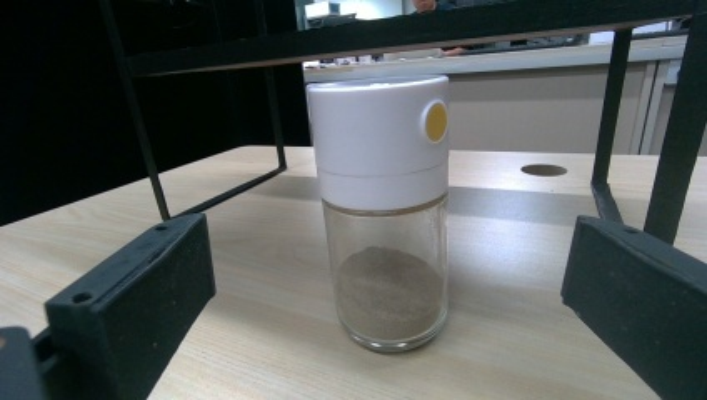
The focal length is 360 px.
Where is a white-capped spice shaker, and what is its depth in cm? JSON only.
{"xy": [384, 207], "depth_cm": 19.2}
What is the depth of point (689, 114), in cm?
20.0
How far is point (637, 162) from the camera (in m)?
0.529
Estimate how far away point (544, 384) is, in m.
0.190
